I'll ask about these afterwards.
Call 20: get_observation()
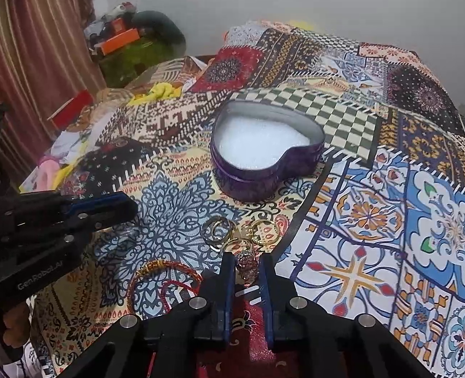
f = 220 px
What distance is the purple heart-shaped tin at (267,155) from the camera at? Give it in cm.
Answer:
17.8 centimeters.
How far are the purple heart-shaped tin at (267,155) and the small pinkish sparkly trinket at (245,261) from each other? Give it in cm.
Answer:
8.7 centimeters.
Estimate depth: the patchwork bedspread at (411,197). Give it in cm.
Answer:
16.1 centimeters.
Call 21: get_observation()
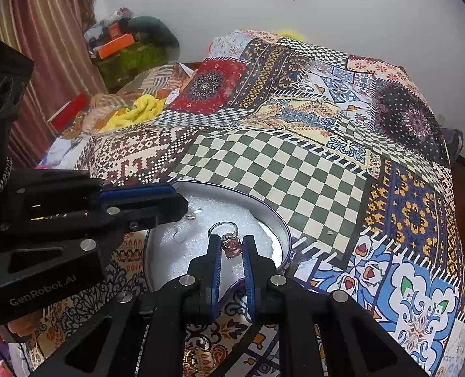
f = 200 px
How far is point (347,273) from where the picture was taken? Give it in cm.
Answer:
13.6 centimeters.
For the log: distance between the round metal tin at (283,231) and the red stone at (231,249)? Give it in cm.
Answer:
3.7 centimeters.
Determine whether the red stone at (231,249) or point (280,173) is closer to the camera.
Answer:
The red stone at (231,249).
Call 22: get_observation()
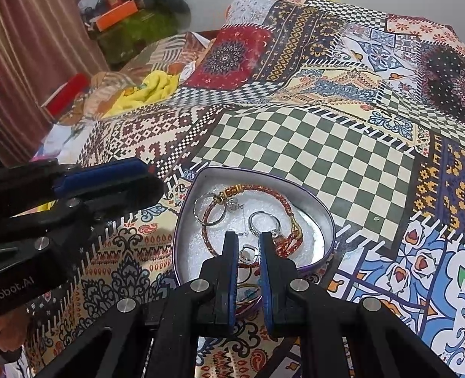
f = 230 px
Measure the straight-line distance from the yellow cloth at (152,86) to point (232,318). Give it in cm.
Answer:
60.4 centimeters.
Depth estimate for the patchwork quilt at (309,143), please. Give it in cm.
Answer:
20.5 centimeters.
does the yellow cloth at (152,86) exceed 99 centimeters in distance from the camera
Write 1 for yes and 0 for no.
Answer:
0
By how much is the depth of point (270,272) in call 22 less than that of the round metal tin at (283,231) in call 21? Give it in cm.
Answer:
4.6 centimeters.
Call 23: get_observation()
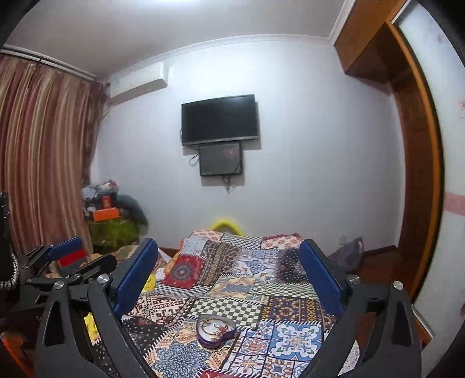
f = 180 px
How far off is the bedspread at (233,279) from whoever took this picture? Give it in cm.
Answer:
71.6 centimeters.
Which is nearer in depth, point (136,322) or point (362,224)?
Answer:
Point (136,322).
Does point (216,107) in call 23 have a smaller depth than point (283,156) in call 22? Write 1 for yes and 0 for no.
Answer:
0
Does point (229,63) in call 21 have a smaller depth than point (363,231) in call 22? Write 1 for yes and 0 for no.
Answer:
0
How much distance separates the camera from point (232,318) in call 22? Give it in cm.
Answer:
7.0 centimeters.
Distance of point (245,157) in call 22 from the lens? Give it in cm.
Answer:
21.2 centimeters.
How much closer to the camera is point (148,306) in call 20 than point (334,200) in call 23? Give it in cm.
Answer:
140.3 centimeters.
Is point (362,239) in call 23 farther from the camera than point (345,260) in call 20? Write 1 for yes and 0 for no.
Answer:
1
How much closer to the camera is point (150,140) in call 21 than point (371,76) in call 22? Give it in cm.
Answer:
6.4 centimeters.
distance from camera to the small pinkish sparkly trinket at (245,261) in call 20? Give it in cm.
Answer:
13.6 centimeters.
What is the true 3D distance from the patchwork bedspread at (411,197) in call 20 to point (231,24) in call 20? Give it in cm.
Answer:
162.0 centimeters.
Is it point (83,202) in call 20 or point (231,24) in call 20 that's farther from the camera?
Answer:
Point (231,24) in call 20.
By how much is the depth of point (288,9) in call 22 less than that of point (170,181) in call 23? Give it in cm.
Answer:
135.5 centimeters.
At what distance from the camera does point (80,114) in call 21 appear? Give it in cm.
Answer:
72.5 centimeters.
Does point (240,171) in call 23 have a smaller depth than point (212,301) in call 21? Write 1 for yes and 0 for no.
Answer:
0
